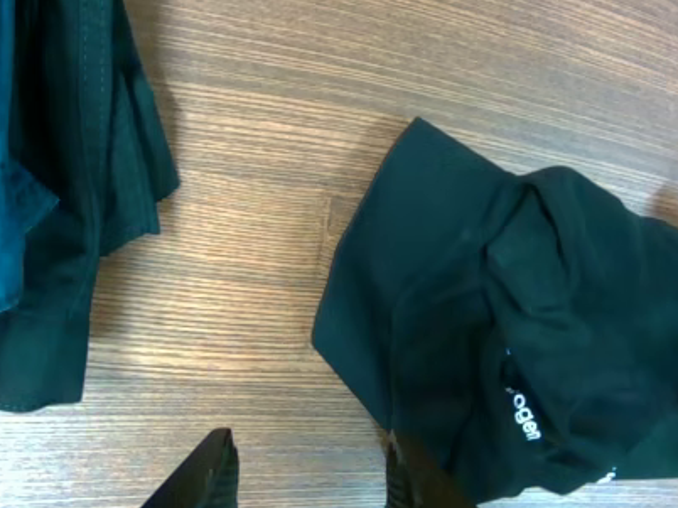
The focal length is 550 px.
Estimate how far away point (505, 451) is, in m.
0.31
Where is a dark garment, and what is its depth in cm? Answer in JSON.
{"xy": [527, 309], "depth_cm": 29.9}
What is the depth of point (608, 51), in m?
0.34
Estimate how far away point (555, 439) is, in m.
0.31
